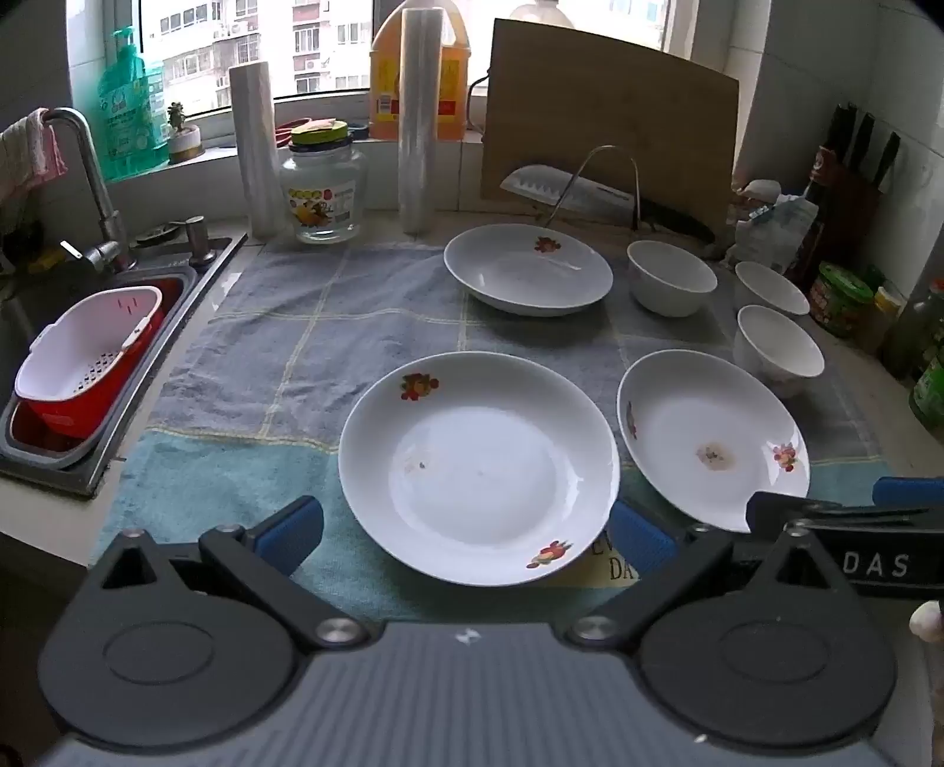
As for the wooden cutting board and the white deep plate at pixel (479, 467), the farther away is the wooden cutting board.
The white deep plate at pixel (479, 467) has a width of 18 cm.
